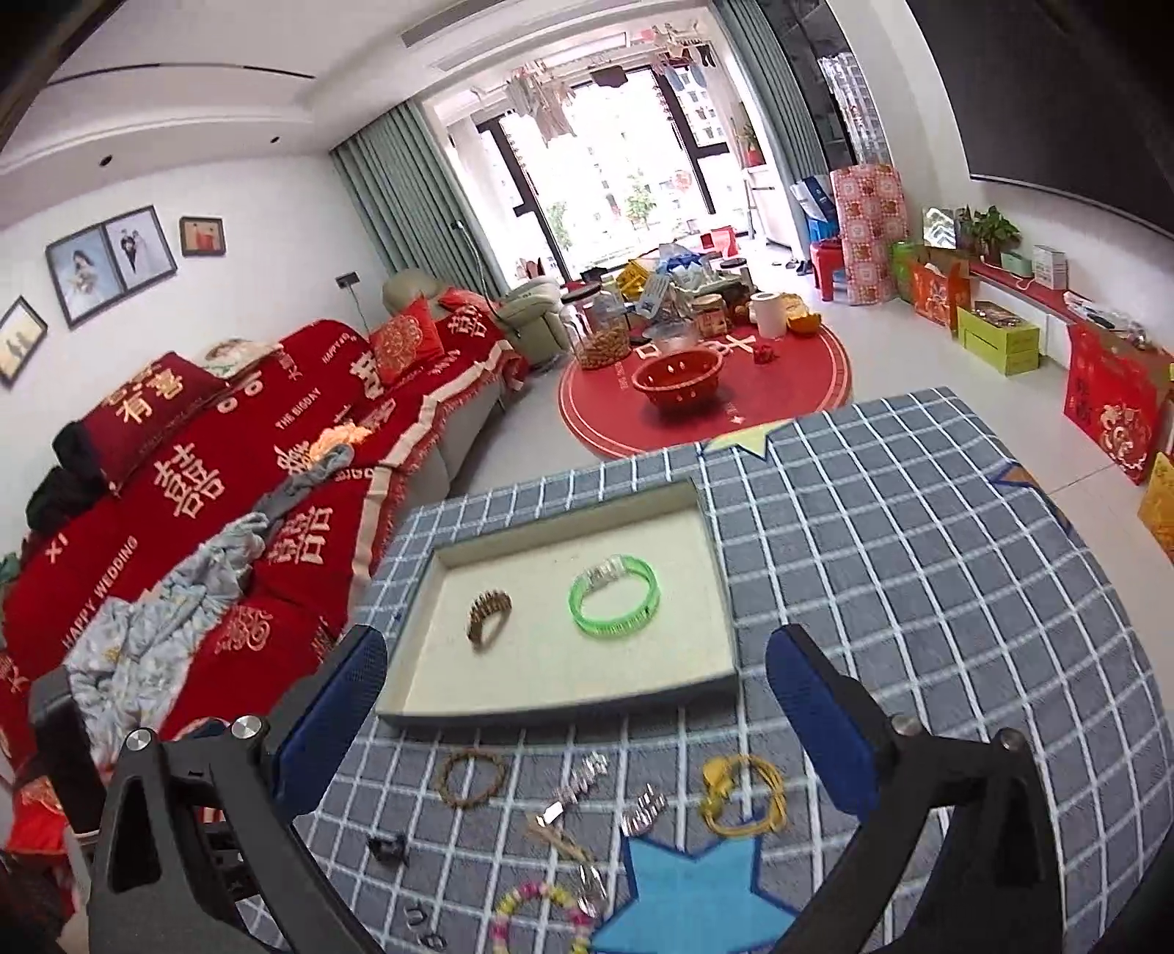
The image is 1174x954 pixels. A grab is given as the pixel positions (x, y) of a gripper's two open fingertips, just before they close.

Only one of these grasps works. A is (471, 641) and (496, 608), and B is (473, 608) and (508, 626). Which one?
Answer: B

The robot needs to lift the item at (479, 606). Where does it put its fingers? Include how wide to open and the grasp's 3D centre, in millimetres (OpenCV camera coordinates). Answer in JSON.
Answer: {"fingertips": [[467, 610], [507, 628]], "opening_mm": 59, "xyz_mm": [-82, 109, 405]}

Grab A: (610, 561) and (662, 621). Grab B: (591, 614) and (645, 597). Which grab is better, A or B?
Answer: A

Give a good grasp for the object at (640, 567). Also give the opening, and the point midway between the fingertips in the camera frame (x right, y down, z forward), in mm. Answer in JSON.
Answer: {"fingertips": [[567, 623], [665, 575]], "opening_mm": 90, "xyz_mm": [34, 81, 367]}

